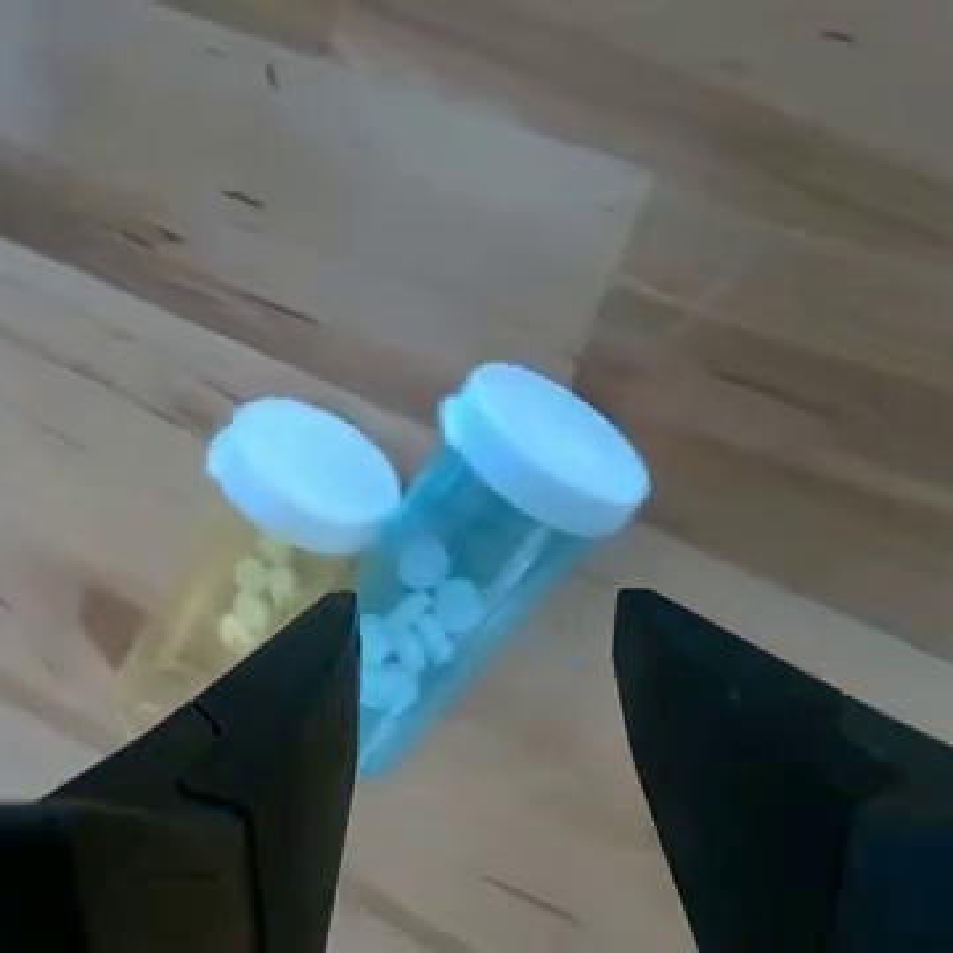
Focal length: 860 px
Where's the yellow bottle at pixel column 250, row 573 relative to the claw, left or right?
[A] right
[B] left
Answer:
[B]
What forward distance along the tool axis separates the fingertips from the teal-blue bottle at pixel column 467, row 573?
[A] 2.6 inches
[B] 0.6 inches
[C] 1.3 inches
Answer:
[B]
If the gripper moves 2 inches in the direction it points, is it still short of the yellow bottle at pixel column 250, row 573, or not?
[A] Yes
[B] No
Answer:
[B]
